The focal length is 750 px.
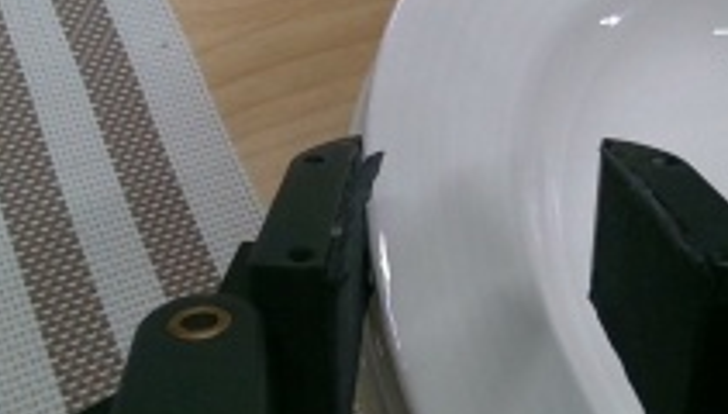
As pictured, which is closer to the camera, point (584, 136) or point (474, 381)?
point (474, 381)

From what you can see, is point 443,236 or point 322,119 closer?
point 443,236

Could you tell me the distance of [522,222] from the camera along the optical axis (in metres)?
0.10

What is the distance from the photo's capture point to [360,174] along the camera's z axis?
0.09 meters

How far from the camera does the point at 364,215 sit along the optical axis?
0.09m

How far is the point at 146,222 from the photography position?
0.16 meters

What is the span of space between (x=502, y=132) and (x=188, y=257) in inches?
2.85

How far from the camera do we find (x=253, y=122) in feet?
0.58

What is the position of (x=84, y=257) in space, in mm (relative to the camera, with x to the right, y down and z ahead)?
(-55, 10, 153)

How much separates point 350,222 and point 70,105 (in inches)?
4.24

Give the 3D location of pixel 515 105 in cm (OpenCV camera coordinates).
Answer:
(2.6, -1.8, 12.7)

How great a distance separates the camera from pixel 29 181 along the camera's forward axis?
0.16 metres

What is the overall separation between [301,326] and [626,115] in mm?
121

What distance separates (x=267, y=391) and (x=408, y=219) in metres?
0.04

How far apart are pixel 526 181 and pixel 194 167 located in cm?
8.3

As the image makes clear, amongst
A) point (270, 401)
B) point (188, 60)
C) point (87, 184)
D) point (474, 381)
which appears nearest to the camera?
point (270, 401)

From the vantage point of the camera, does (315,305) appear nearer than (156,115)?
Yes

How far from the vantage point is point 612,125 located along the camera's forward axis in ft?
0.55

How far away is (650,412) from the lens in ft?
0.27

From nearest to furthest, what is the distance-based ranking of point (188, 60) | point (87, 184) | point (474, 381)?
point (474, 381)
point (87, 184)
point (188, 60)

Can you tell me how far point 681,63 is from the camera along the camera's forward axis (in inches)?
7.00

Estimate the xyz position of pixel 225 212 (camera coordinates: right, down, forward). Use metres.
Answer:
(-0.029, 0.001, 0.164)

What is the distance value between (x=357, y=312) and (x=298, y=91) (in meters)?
0.11
